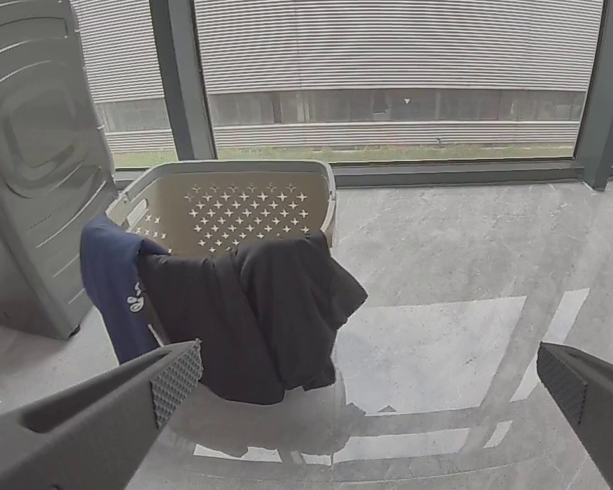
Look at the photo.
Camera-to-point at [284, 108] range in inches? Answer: 47.1 inches
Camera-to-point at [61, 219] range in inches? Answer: 30.0 inches
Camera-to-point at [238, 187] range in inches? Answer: 28.7 inches
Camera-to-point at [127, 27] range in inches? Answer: 40.5 inches
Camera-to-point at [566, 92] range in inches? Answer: 40.8 inches
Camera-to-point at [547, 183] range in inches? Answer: 45.9 inches
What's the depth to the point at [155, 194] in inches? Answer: 28.0 inches
